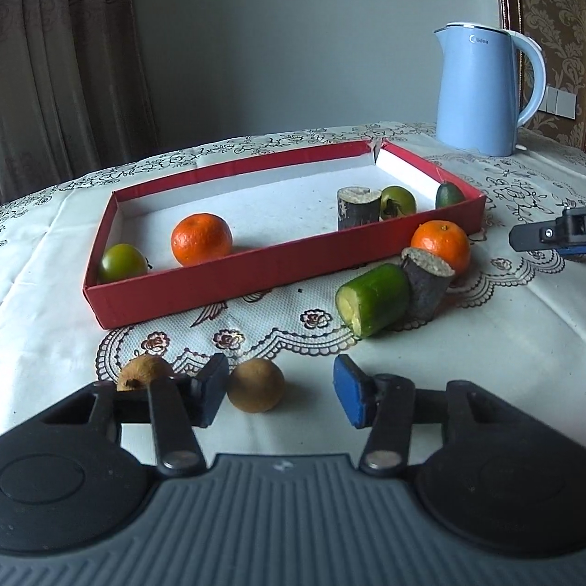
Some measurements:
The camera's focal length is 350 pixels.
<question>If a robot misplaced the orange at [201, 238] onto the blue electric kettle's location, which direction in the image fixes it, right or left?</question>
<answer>left</answer>
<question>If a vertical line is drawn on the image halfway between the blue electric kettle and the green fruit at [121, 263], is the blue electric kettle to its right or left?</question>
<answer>right</answer>
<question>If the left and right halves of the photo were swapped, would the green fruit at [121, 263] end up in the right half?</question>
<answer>yes</answer>
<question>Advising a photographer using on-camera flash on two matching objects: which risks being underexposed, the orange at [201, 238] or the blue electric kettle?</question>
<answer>the blue electric kettle</answer>
